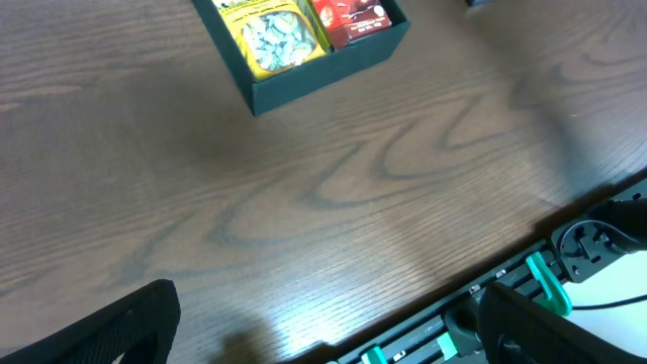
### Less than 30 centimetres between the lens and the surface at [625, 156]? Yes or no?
no

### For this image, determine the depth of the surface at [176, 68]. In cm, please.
about 39.7 centimetres

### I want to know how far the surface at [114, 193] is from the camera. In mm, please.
about 357 millimetres

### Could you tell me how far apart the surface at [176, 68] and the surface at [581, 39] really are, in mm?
about 616 millimetres

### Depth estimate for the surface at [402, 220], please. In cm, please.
about 40.7 centimetres

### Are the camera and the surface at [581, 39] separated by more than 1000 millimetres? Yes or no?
no

